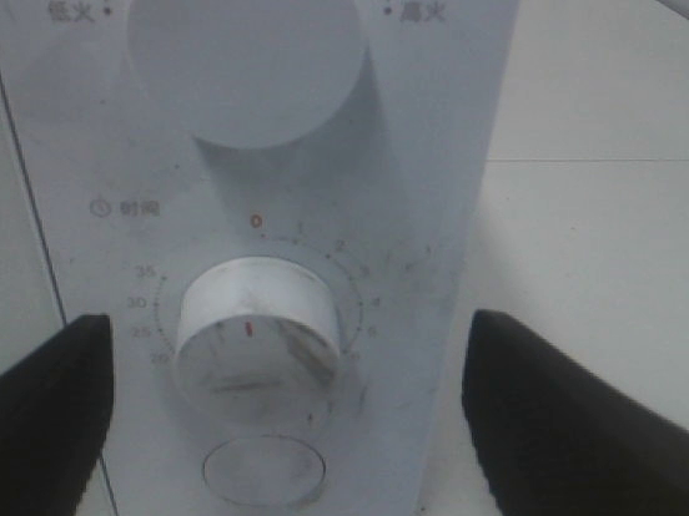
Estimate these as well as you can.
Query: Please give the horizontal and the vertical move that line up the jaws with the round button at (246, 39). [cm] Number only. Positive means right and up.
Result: -0.7, 6.0
